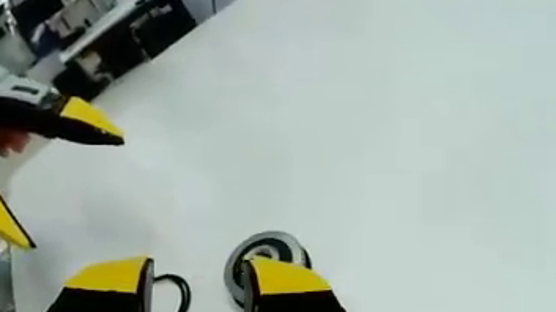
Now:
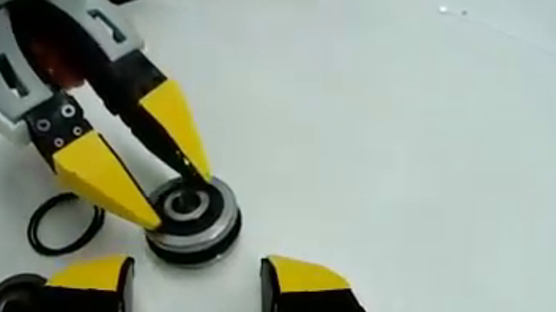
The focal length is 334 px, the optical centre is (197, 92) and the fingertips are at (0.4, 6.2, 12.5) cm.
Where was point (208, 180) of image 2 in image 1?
[272, 236]
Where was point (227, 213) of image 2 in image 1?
[297, 258]
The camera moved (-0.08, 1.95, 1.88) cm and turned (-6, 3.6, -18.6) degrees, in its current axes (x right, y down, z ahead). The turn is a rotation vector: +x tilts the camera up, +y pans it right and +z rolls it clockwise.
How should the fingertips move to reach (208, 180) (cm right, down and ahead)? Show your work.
In image 1: (272, 236)
Lens distortion: too large to triangulate
Depth ≈ 14.3 cm
Right of the camera = (x − centre x) × depth ÷ focal length = (208 − 197) × 14.3 ÷ 334 = 0.5 cm
Down from the camera = (y − centre y) × depth ÷ focal length = (180 − 92) × 14.3 ÷ 334 = 3.8 cm
From the fingertips = (right, down, depth) − fingertips = (0.5, 3.8, 14.3) − (0.4, 6.2, 12.5) = (0.1, -2.4, 1.8) cm
Between the fingers? no
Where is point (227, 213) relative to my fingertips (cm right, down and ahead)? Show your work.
In image 1: (297, 258)
Lens distortion: too large to triangulate
Depth ≈ 13.1 cm
Right of the camera ≈ 1.2 cm
Down from the camera ≈ 5.0 cm
From the fingertips = (right, down, depth) − fingertips = (1.2, 5.0, 13.1) − (0.4, 6.2, 12.5) = (0.8, -1.2, 0.6) cm
Between the fingers? maybe
